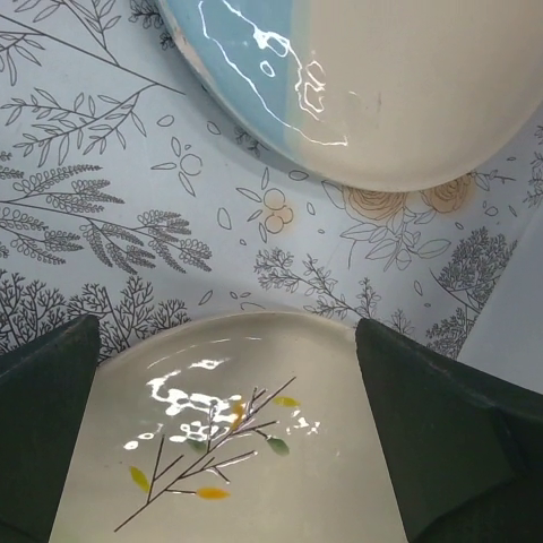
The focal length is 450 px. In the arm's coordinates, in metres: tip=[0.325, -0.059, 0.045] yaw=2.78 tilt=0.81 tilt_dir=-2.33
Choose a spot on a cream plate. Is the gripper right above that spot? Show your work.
Cream plate: pixel (289, 470)
Going straight down, the gripper lands at: (200, 311)
Error right in the picture: about 0.044 m
Error up in the picture: about -0.080 m
Picture right, in the arm's axes = (cos(yaw), sin(yaw)) = (cos(2.78), sin(2.78)) = (-0.935, 0.354)
Picture up, in the arm's axes = (-sin(yaw), cos(yaw)) = (-0.354, -0.935)
Move = error right * picture right + error up * picture up = 0.044 * (-0.935, 0.354) + (-0.080) * (-0.354, -0.935) = (-0.013, 0.090) m
Goal = tip + move = (0.325, -0.059) + (-0.013, 0.090) = (0.312, 0.031) m
Length of the move = sqrt((-0.013)^2 + 0.090^2) = 0.091 m
Lined up (within 0.02 m)? 0.091 >= 0.02, so no
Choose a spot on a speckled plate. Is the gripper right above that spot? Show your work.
Speckled plate: pixel (394, 95)
Going straight down, the gripper lands at: (200, 311)
Error right in the picture: about 0.079 m
Error up in the picture: about 0.087 m
Picture right, in the arm's axes = (cos(yaw), sin(yaw)) = (cos(2.78), sin(2.78)) = (-0.935, 0.354)
Picture up, in the arm's axes = (-sin(yaw), cos(yaw)) = (-0.354, -0.935)
Move = error right * picture right + error up * picture up = 0.079 * (-0.935, 0.354) + 0.087 * (-0.354, -0.935) = (-0.105, -0.053) m
Goal = tip + move = (0.325, -0.059) + (-0.105, -0.053) = (0.220, -0.112) m
Length of the move = sqrt((-0.105)^2 + (-0.053)^2) = 0.118 m
Lined up (within 0.02 m)? 0.118 >= 0.02, so no
